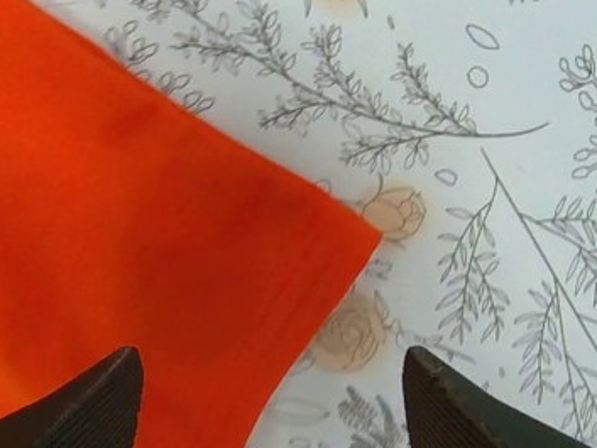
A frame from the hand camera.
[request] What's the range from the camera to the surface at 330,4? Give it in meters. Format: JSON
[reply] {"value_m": 0.195}
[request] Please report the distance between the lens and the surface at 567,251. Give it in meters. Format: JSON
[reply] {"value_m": 0.214}
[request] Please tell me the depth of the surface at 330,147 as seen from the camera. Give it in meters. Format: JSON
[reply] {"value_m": 0.201}
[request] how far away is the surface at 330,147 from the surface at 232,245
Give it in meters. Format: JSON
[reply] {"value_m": 0.041}
